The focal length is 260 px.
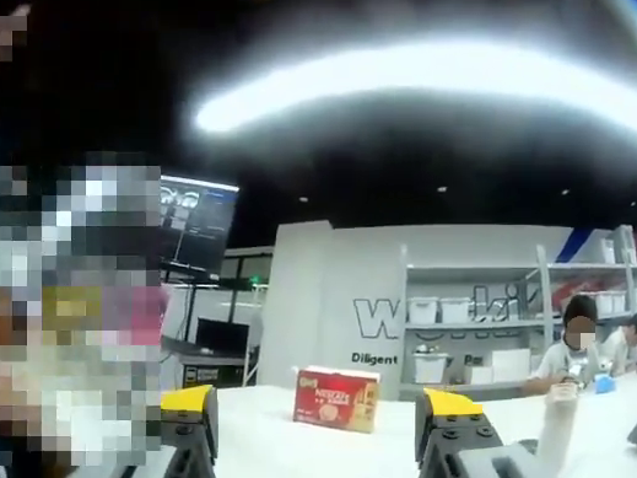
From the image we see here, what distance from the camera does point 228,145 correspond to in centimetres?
239.4

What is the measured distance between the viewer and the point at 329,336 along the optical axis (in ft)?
9.642

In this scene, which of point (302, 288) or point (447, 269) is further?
point (302, 288)

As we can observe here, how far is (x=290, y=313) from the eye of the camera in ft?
9.762

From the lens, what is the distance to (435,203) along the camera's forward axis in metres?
2.769

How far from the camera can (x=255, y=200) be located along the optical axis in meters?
3.204

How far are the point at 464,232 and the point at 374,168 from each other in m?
1.449

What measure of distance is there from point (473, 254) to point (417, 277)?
854 mm

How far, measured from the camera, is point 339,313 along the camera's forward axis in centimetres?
301.7

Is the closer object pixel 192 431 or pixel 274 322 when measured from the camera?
pixel 192 431

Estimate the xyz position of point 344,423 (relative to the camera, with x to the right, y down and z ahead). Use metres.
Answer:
(0.075, 0.516, 0.599)

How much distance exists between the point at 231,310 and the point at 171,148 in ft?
9.056

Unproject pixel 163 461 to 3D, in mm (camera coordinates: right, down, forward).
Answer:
(-45, 61, 43)

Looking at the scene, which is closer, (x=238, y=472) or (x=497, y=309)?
(x=238, y=472)

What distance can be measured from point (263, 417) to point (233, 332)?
2831mm

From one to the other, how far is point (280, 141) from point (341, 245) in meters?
1.598

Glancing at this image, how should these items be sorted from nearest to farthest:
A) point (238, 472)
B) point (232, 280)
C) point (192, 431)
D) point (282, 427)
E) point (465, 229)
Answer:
point (192, 431)
point (238, 472)
point (282, 427)
point (465, 229)
point (232, 280)

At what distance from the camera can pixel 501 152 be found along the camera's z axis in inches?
75.51

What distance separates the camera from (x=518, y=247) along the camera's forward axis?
256.2 centimetres

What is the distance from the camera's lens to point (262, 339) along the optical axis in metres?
2.945

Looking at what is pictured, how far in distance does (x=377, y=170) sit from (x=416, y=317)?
1473mm

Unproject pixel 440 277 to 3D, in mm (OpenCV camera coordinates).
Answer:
(1296, 379, 2543)

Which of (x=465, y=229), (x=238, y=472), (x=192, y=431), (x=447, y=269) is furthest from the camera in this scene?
(x=465, y=229)
